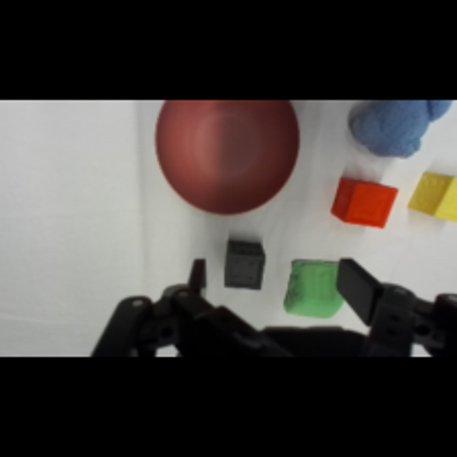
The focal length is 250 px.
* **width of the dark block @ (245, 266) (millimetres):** 55
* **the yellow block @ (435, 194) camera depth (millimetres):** 339
